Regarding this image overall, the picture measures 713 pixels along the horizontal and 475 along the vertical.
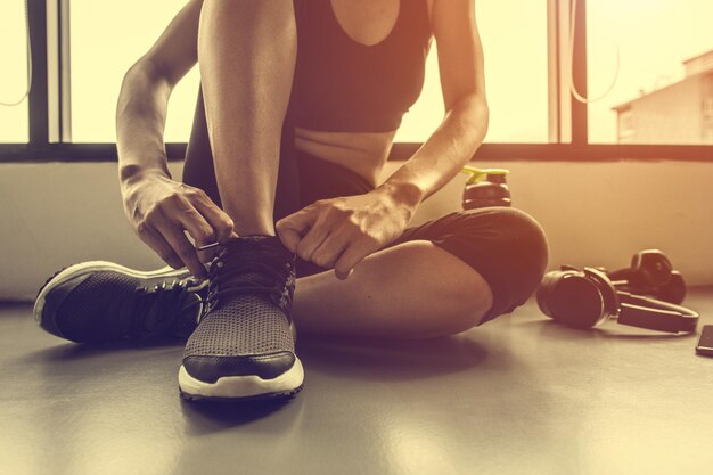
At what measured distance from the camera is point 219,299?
714 mm

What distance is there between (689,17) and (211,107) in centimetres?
204

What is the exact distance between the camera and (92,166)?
1.67 m

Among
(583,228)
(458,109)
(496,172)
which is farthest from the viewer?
(583,228)

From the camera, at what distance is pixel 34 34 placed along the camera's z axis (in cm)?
171

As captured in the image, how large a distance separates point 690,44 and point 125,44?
1966mm

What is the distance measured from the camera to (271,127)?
773 mm

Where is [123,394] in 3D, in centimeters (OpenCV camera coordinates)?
(-28, 19, 71)

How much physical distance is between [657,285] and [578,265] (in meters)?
0.38

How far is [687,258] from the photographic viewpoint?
6.27 ft

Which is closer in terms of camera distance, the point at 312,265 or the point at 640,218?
the point at 312,265

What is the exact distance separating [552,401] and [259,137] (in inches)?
18.7

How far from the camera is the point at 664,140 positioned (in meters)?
2.12

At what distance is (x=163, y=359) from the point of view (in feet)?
2.94

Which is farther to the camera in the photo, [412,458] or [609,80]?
[609,80]

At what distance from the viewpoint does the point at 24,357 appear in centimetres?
94

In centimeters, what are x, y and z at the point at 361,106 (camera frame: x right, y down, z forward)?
(1, -23, 104)

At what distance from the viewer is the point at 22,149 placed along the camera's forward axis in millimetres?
1695

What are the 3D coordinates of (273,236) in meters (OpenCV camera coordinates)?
(-0.10, 0.00, 0.75)

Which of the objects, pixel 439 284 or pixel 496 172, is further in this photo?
pixel 496 172

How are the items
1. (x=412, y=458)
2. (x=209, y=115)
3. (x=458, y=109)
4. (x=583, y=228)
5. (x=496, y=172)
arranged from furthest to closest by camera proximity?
(x=583, y=228) > (x=496, y=172) > (x=458, y=109) > (x=209, y=115) > (x=412, y=458)

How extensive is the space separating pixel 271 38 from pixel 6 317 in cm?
104

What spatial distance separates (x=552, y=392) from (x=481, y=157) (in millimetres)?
1220
